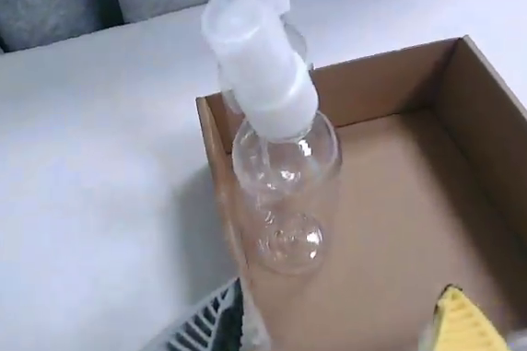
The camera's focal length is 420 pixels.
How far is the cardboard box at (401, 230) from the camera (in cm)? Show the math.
True size ≈ 14.9 cm
Edge pixels: (362, 59), (423, 326)
Size in the image = √((423 - 362)² + (326 - 59)²) = 274 px
Depth = focal length × true size / size in the image = 420 × 14.9 / 274 = 22.8 cm
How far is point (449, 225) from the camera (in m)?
0.233
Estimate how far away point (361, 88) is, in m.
0.251
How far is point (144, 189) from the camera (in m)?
0.259
